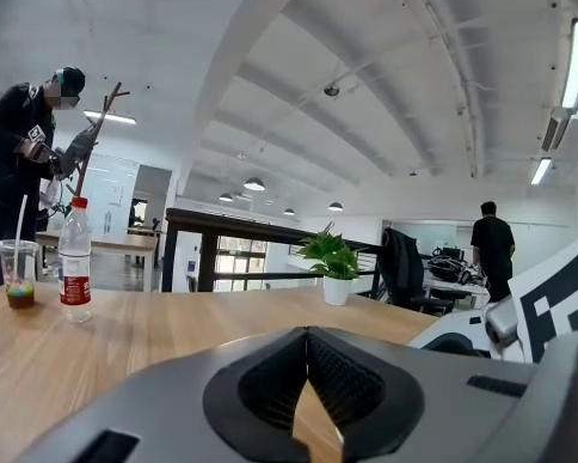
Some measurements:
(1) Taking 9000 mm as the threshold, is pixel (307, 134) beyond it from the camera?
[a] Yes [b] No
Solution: b
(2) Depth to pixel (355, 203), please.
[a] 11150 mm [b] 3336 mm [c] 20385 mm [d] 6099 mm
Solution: d
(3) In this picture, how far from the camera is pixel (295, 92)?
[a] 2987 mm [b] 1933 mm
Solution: a
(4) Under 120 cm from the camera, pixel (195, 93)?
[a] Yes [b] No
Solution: b
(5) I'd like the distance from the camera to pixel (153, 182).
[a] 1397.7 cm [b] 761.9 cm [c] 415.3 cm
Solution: c
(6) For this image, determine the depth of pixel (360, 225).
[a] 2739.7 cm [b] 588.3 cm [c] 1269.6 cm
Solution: b
